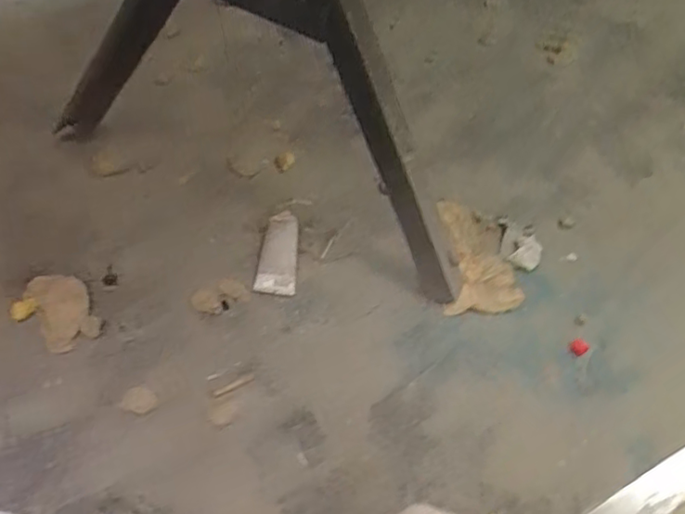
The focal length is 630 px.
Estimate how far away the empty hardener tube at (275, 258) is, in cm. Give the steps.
Endpoints: (287, 210), (273, 294)
Physical size ≈ 11.4 cm
Apparent size = √((287 − 273)² + (294 − 210)²) = 85 px
Distance = focal length × physical size / apparent size = 630 × 11.4 / 85 = 84.5 cm
